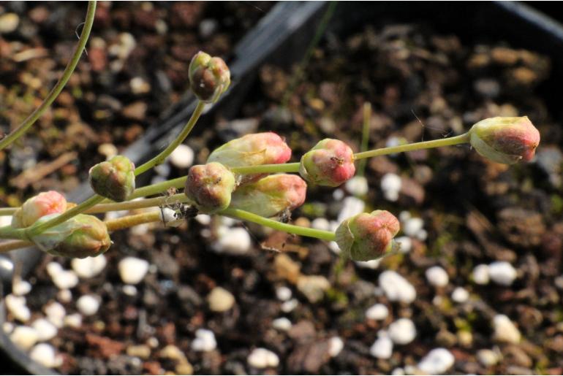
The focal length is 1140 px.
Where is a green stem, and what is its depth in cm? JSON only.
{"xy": [278, 224], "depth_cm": 9.7}
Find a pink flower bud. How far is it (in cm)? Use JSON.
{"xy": [252, 152], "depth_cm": 10.3}
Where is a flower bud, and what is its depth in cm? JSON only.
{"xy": [74, 237], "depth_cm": 9.8}
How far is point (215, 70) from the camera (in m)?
0.10
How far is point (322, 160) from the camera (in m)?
0.10
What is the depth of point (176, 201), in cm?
9.9
